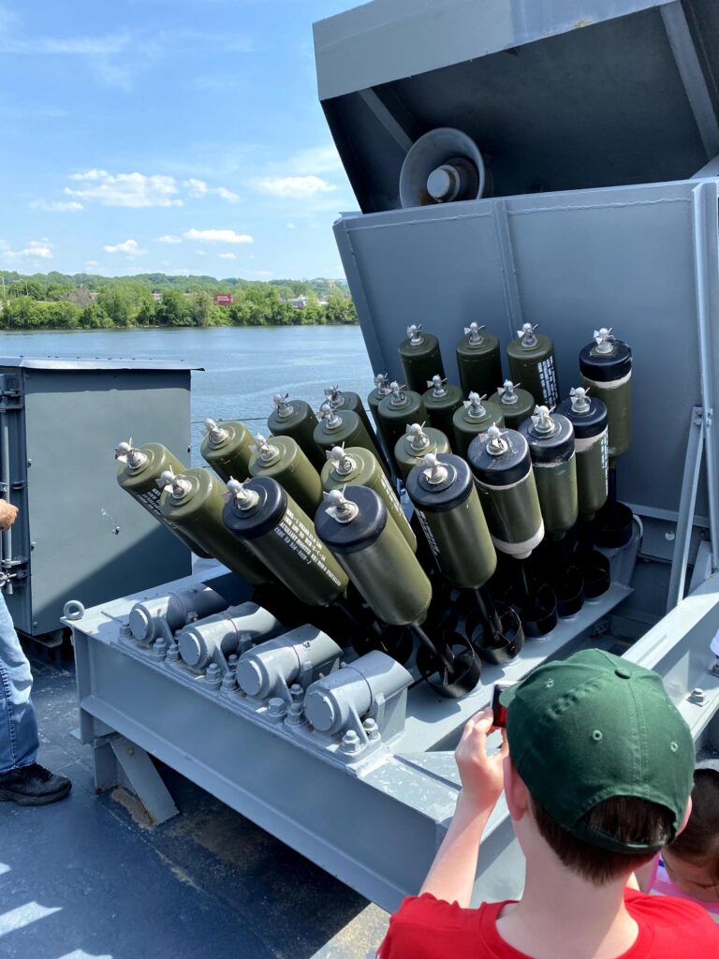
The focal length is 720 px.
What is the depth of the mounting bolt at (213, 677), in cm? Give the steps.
Endpoints: (214, 662), (214, 689)
Real size ≈ 7.8 cm
Size in the image = 689 - 662 = 27 px
Depth = focal length × real size / size in the image = 720 × 7.8 / 27 = 208.0 cm
